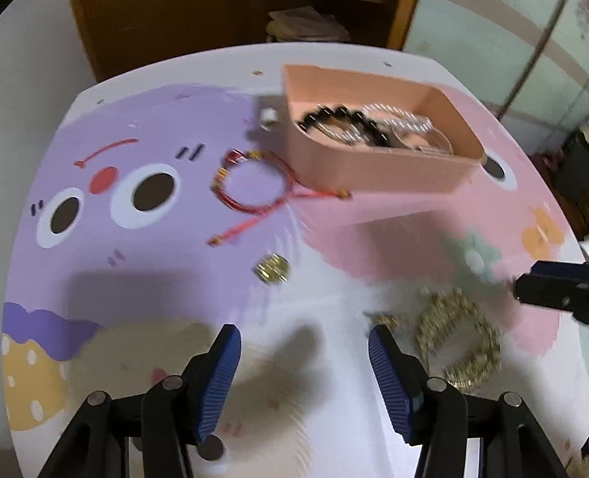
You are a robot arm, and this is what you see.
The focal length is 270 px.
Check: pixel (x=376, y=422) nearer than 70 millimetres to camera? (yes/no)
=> no
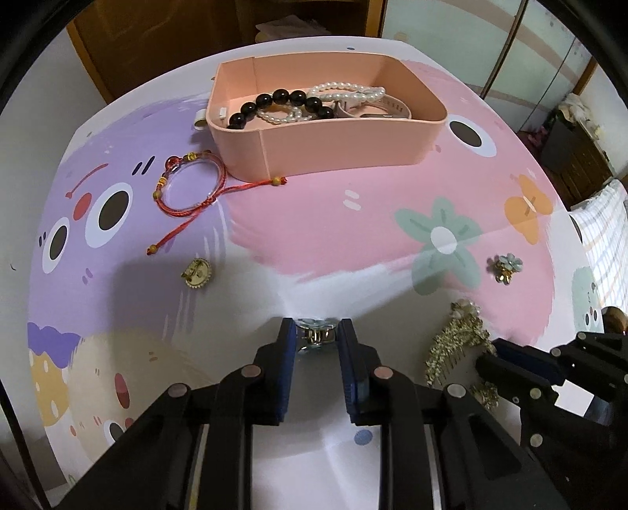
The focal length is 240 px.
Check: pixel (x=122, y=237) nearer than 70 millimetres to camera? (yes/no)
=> no
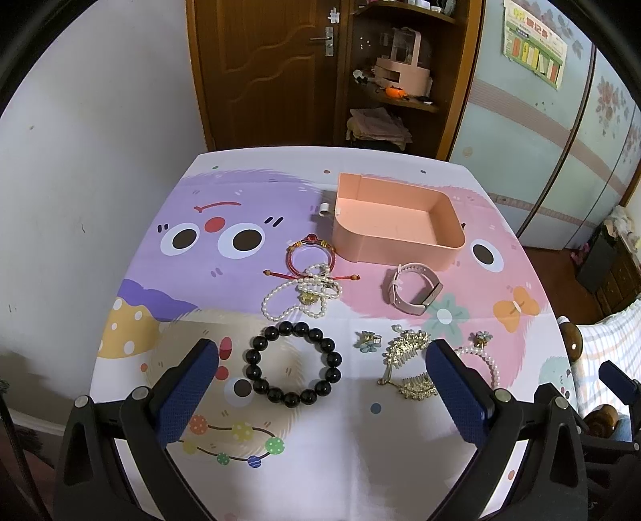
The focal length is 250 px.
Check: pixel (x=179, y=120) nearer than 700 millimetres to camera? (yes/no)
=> no
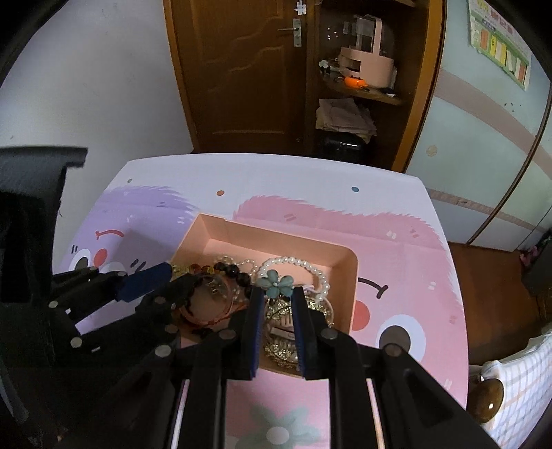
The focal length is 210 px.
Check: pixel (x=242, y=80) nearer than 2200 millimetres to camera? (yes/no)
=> yes
